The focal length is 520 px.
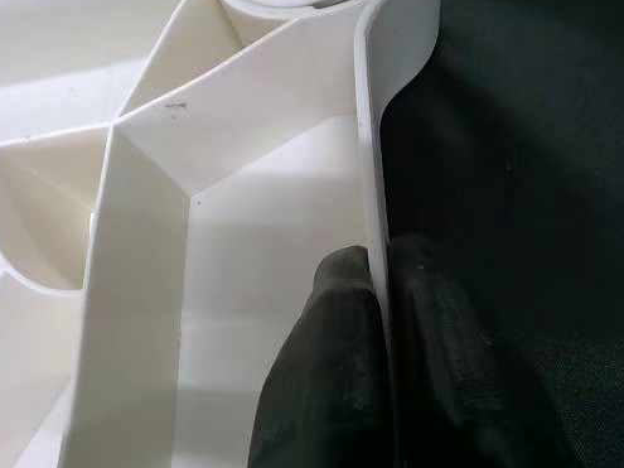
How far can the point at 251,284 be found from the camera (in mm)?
137

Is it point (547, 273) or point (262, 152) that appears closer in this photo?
point (547, 273)

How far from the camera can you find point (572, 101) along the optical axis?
129mm

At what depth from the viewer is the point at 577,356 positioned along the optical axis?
3.99 inches

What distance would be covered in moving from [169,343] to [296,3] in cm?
9.0

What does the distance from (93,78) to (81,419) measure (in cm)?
14.2

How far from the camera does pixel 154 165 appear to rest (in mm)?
147

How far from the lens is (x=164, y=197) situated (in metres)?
0.149

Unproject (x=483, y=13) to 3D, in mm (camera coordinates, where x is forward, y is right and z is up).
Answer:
(150, 51, 65)

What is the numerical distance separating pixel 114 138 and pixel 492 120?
3.90 inches

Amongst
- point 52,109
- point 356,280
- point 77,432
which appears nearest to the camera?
point 356,280

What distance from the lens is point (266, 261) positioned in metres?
0.139

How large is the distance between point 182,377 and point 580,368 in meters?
0.093

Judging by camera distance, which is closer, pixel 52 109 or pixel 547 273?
pixel 547 273

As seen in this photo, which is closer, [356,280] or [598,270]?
[356,280]

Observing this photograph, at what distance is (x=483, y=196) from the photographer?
0.125m

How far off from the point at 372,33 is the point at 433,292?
70 millimetres

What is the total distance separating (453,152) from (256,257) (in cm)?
6.0

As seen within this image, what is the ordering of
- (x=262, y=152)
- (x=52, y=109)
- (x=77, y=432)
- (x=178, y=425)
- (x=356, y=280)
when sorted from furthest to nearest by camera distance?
(x=52, y=109), (x=262, y=152), (x=178, y=425), (x=77, y=432), (x=356, y=280)

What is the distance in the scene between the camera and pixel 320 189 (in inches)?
5.61

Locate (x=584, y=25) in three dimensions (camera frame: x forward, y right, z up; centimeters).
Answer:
(13.7, 7.5, 5.7)

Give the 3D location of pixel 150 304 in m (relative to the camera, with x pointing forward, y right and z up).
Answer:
(0.131, -0.040, -0.018)

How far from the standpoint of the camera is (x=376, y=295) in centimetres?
7.4
